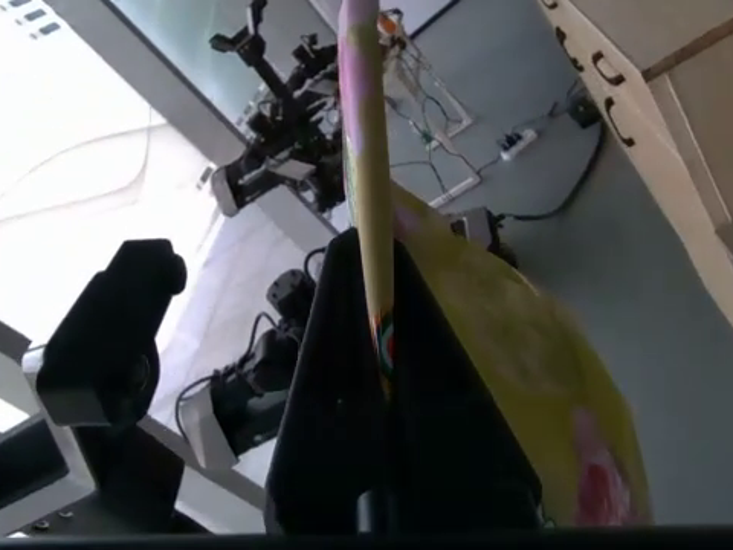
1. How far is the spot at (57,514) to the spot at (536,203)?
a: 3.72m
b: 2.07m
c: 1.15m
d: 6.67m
b: 2.07m
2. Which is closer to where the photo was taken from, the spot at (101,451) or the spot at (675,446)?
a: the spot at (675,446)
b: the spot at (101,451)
b: the spot at (101,451)
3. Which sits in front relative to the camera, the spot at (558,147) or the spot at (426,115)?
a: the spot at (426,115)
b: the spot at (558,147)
b: the spot at (558,147)
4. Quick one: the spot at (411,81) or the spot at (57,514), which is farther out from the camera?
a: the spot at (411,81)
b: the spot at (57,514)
a: the spot at (411,81)
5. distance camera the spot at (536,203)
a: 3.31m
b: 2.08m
b: 2.08m
